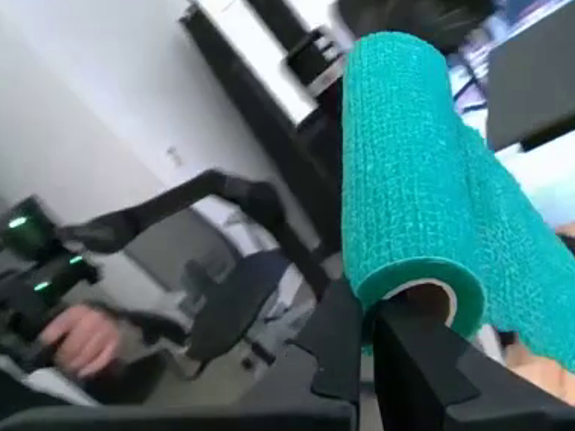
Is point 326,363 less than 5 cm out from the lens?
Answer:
Nope
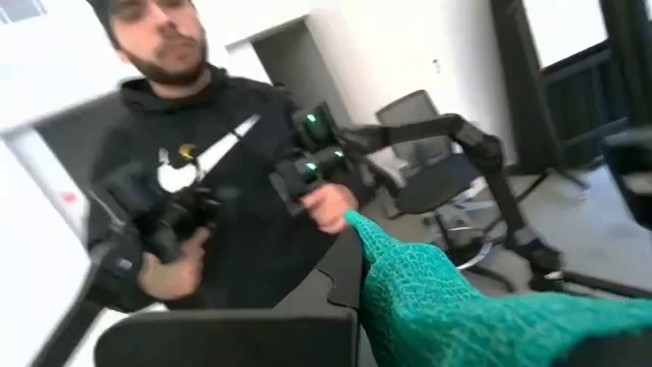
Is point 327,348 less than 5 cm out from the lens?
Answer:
Yep
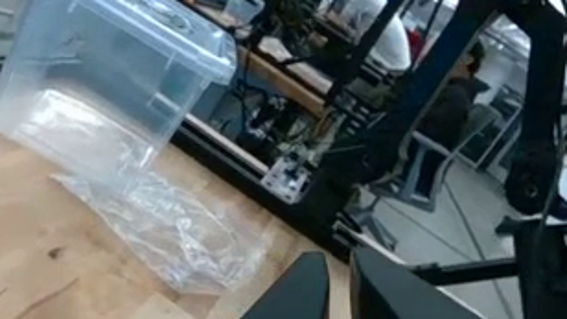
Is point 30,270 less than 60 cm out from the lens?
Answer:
Yep
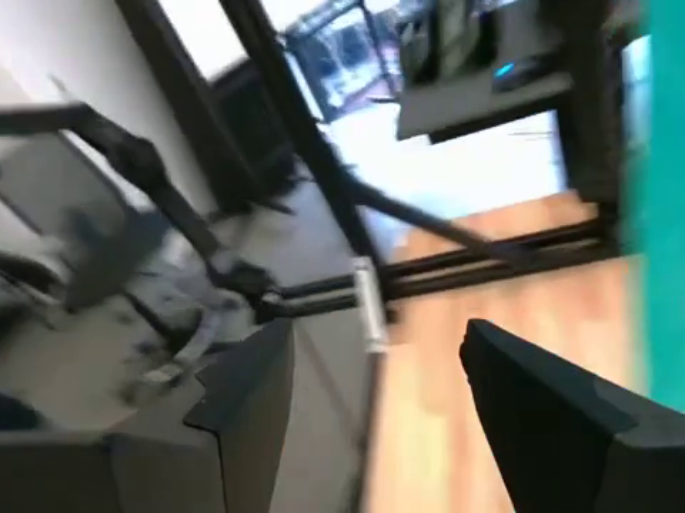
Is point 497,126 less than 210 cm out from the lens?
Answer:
Yep
